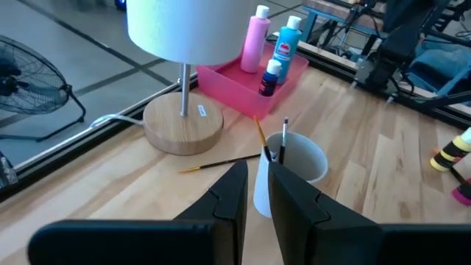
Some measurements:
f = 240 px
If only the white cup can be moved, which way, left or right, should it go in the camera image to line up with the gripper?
left
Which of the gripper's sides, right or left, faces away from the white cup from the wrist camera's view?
left
